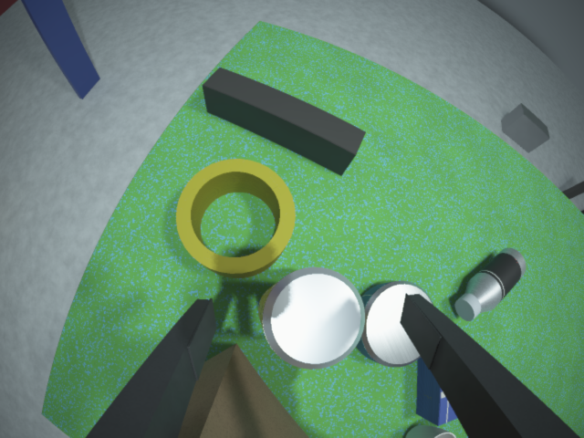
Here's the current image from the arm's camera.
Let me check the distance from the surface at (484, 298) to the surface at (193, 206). Approximately 31.4 centimeters
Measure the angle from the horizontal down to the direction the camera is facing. Approximately 71 deg
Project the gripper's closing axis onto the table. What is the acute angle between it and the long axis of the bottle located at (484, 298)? Approximately 25 deg
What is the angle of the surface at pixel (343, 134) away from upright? Approximately 90 deg
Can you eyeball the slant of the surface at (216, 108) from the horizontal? Approximately 90 deg
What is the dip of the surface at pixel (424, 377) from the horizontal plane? Approximately 90 deg
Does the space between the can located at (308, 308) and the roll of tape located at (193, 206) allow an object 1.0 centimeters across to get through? Yep
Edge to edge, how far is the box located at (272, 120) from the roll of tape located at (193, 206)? Approximately 5.5 centimeters
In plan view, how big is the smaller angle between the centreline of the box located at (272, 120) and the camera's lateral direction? Approximately 26 deg
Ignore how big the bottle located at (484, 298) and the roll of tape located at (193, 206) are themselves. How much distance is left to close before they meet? Approximately 20.1 centimeters
